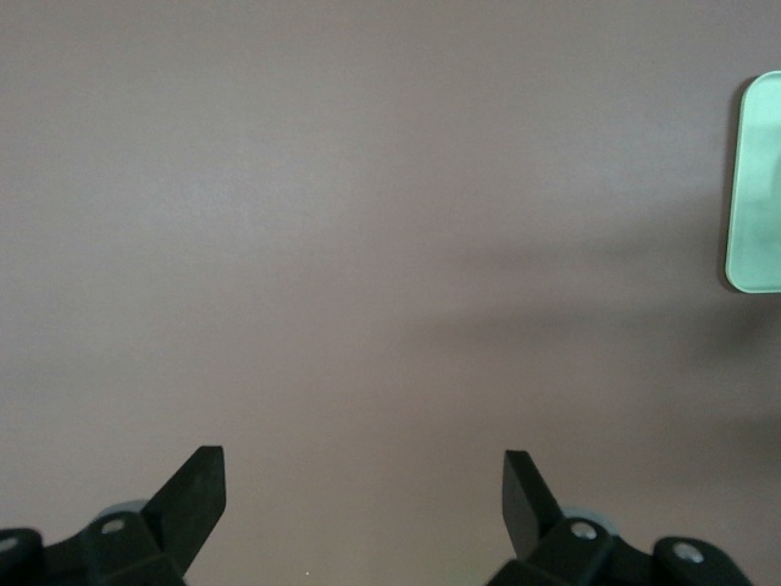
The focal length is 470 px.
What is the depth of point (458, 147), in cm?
57.4
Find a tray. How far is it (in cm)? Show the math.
Position in the image: (759, 183)
Endpoints: (752, 82), (752, 293)
Size in the image = 293 - 82 = 211 px
True size ~ 25.9 cm
Distance = focal length * true size / size in the image = 470 * 25.9 / 211 = 57.7 cm
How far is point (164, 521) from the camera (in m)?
0.115
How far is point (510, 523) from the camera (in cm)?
14.1
